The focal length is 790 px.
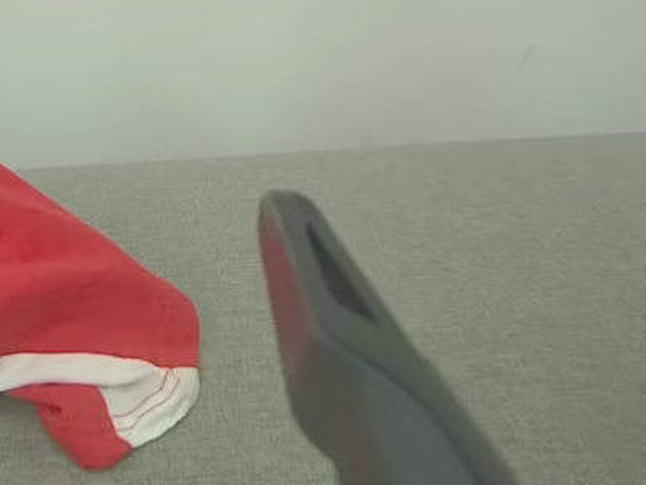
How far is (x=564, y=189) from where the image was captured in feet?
1.51

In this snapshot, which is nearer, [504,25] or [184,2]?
[184,2]

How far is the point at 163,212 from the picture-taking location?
426 mm

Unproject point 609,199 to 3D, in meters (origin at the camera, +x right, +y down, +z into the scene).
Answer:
(0.139, -0.023, 0.453)

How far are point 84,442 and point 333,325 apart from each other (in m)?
0.21

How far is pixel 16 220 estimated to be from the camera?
0.973ft

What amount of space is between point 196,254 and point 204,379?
9.0 cm

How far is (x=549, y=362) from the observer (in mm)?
338

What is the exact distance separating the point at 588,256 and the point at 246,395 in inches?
7.07

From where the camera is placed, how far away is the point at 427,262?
390 mm

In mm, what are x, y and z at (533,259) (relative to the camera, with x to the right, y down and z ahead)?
(91, 7, 398)

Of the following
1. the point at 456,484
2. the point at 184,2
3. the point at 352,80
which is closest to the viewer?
the point at 456,484

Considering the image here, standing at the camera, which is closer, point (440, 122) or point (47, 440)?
point (47, 440)

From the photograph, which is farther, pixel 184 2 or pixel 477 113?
pixel 477 113

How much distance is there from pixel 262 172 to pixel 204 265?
110 mm

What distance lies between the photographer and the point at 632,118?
2.411 feet

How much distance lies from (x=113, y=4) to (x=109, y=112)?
9.2cm

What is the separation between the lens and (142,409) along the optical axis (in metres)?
0.30

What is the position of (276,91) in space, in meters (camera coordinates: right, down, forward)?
(-0.038, -0.124, 0.660)

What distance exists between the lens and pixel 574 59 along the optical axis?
27.48 inches

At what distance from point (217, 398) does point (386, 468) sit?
0.768 ft

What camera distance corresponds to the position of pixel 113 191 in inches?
17.77

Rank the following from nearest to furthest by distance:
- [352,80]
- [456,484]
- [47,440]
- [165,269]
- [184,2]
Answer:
[456,484] < [47,440] < [165,269] < [184,2] < [352,80]
